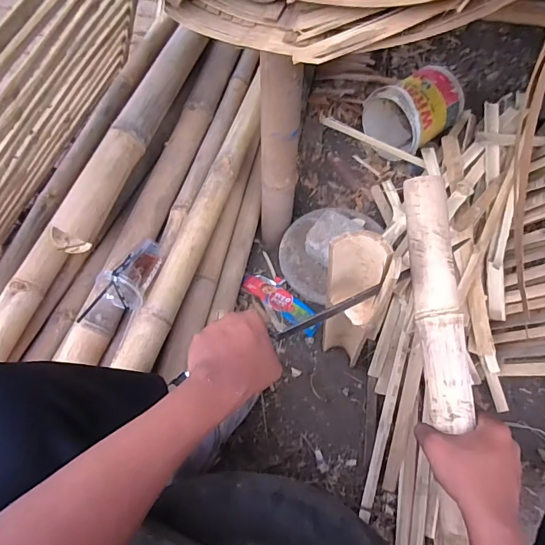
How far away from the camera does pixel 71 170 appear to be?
3.167 feet

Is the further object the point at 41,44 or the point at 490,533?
the point at 41,44

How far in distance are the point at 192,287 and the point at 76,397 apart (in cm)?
44.5

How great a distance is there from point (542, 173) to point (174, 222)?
2.571 feet

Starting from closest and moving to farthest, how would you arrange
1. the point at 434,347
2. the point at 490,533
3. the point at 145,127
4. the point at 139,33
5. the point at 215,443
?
the point at 490,533 → the point at 434,347 → the point at 215,443 → the point at 145,127 → the point at 139,33

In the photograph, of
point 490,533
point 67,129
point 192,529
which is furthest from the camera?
point 67,129

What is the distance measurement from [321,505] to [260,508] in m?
0.086

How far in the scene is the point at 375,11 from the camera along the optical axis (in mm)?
346

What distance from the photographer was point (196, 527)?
57.7 centimetres

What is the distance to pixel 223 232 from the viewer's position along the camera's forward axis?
0.924 metres

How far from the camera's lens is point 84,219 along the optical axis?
75.7 cm

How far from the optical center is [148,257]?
78.7cm

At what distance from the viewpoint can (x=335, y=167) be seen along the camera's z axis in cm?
112.7

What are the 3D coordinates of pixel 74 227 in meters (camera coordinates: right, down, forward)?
(-0.357, -0.082, 0.746)

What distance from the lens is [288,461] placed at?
0.793 meters

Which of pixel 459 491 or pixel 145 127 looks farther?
pixel 145 127

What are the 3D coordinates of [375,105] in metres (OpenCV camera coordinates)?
(0.268, -0.435, 1.076)

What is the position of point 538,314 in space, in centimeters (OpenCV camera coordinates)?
(50.0, 7.9, 77.5)

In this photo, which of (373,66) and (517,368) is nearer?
(517,368)

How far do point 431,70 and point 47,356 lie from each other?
1.108 meters

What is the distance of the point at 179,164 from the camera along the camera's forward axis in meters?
0.933

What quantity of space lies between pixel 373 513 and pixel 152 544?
42.9 cm

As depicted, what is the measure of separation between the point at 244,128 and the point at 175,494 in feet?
2.396
